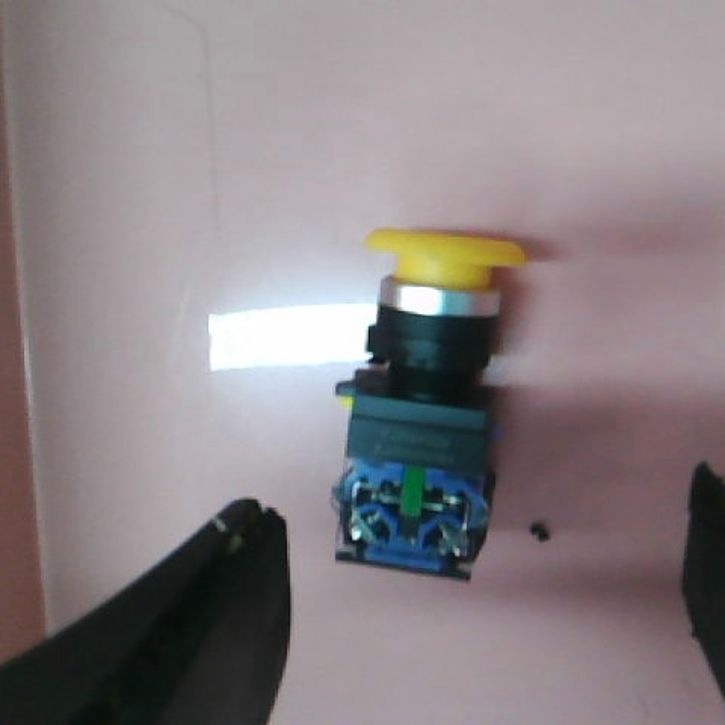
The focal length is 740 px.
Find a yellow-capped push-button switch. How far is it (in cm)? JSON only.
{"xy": [443, 260], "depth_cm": 16.5}
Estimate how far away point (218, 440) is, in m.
0.21
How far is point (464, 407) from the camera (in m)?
0.17
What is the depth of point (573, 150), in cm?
19.7
